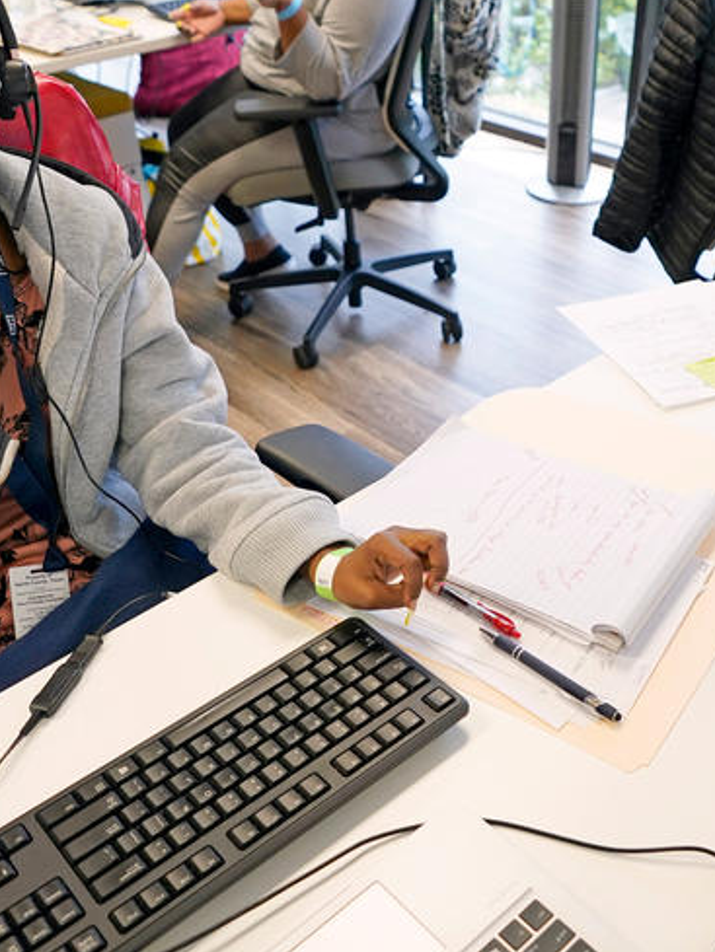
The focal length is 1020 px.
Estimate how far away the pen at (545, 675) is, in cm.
75.4
